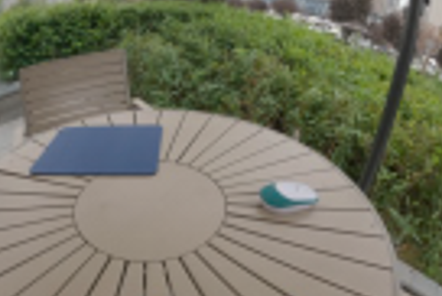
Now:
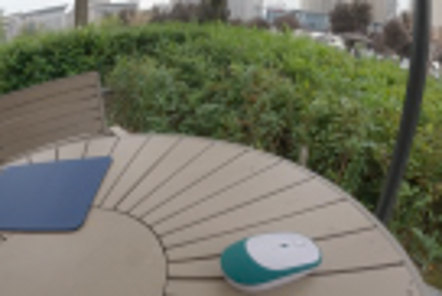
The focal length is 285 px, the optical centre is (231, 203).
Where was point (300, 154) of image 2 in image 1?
[293, 135]
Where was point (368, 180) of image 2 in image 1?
[352, 164]
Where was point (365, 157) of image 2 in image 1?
[351, 143]
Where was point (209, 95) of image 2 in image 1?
[211, 75]
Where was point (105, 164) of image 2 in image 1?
[158, 129]
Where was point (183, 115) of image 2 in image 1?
[184, 91]
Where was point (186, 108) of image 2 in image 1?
[189, 85]
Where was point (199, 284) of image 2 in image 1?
[247, 208]
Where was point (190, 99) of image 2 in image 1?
[192, 76]
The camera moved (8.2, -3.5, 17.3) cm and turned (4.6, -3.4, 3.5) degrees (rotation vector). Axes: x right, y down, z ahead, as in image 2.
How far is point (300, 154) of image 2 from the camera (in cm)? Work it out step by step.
Match in image 1: (293, 135)
Lens distortion: small
Corrected for the turn = (293, 135) rotated by (-4.6, 3.4, -3.5) degrees = (306, 154)
Parallax in x = 306 - 300 = 6 px, too small to triangulate
Depth ~ 165.8 cm
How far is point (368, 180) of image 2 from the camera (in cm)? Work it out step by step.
Match in image 1: (352, 164)
Lens distortion: too large to triangulate
Depth ~ 140.1 cm
